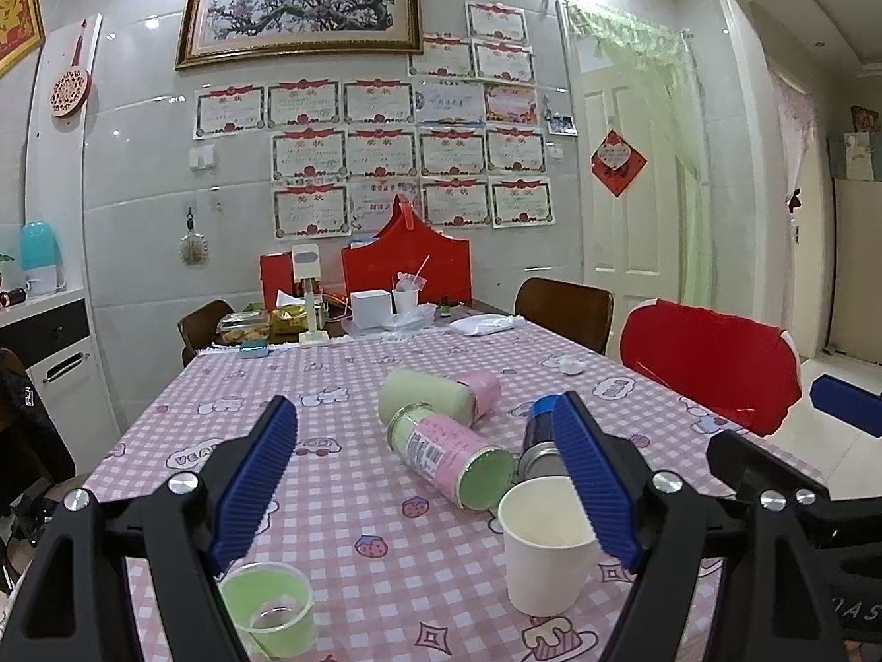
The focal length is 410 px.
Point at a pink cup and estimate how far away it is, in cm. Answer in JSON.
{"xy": [486, 389], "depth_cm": 51.3}
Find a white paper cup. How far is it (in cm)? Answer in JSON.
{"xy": [559, 553], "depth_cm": 18.0}
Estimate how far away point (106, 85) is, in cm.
108.8
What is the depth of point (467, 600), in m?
0.227
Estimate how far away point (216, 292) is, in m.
1.327
